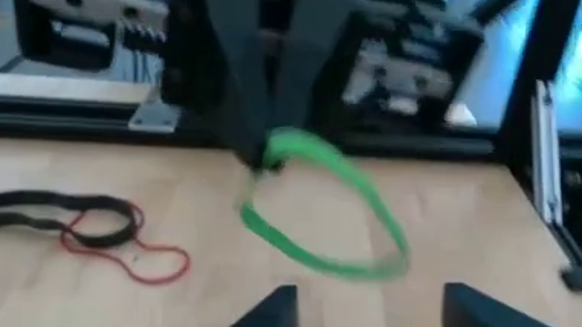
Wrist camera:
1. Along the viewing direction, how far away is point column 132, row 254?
413 millimetres
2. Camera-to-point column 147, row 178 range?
514 millimetres
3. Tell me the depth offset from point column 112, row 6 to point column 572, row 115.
2455 millimetres
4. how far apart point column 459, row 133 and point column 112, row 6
495 millimetres
